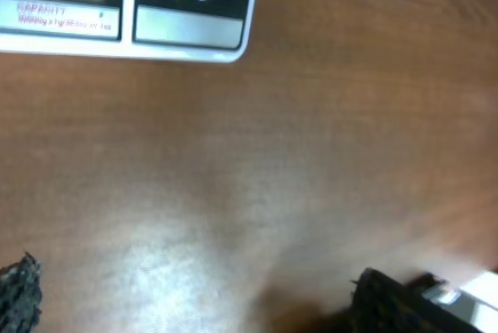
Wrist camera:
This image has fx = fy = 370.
axial distance tip to the scale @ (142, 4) - 121 mm
the scale lateral side relative to the gripper - left
Up or down in image to aim the gripper at the scale - up
